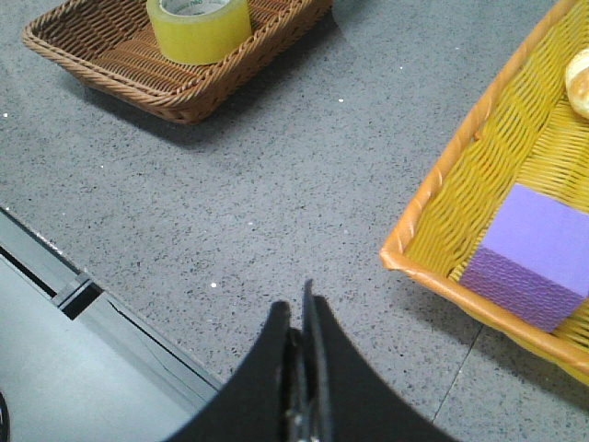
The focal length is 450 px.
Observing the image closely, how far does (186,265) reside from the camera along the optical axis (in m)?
0.361

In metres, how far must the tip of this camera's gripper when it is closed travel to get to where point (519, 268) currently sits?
0.190

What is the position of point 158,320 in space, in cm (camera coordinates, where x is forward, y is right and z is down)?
(33.3, -9.7, 8.1)

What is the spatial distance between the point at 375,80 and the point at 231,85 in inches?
6.19

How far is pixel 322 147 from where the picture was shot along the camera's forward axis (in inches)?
17.07

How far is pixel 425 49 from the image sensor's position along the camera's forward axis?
523mm

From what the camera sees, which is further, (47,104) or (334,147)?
(47,104)

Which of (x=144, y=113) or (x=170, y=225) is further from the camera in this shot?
(x=144, y=113)

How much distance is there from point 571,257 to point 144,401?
1.096 meters

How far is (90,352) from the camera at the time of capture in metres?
1.209

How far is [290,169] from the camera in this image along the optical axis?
0.419m

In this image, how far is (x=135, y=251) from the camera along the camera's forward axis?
1.225 ft

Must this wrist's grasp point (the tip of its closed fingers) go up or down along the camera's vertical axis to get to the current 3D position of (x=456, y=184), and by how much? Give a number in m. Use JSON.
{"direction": "up", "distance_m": 0.050}

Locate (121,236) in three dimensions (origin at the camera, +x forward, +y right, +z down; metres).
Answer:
(0.385, -0.143, 0.022)

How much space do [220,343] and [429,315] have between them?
14.8 cm

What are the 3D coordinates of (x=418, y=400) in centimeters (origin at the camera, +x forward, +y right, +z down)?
(28.5, 7.9, 11.8)

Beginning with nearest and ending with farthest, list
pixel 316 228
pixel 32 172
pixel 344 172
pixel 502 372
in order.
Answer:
pixel 502 372 < pixel 316 228 < pixel 344 172 < pixel 32 172

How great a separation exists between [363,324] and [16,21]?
64.4 cm

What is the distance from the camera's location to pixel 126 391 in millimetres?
1135

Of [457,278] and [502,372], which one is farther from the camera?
[457,278]

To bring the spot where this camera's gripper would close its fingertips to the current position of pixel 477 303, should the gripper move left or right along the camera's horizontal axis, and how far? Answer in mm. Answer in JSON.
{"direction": "right", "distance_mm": 97}

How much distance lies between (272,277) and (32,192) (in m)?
0.249

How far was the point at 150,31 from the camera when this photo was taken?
1.873 ft

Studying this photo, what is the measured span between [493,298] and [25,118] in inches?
19.36

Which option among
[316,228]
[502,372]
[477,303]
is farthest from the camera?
[316,228]

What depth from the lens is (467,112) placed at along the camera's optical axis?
17.69 inches

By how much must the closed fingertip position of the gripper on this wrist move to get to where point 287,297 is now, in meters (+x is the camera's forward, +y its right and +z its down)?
(0.220, -0.006, 0.033)
